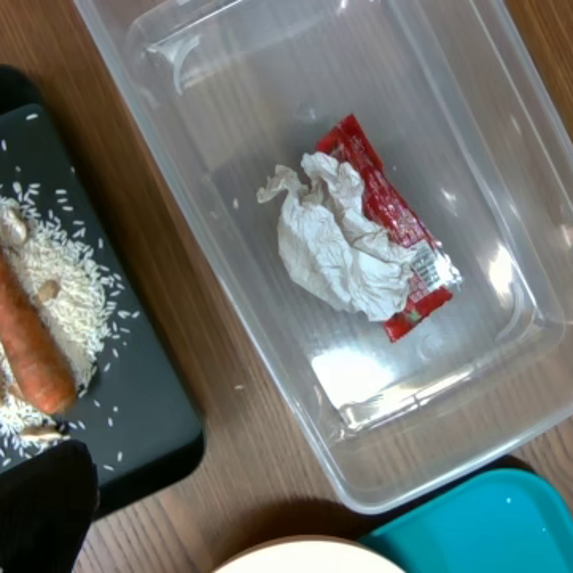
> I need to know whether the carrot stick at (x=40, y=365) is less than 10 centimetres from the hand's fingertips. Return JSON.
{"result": false}
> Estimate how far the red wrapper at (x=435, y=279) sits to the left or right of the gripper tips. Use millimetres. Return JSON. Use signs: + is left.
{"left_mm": -53}
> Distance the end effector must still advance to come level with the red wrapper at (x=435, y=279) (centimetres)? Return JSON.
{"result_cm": 20.4}
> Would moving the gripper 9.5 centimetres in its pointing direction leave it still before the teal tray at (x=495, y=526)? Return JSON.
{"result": true}
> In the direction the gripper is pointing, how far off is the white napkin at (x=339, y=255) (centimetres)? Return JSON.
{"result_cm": 20.2}
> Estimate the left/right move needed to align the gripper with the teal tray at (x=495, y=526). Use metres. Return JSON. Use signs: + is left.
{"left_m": -0.110}
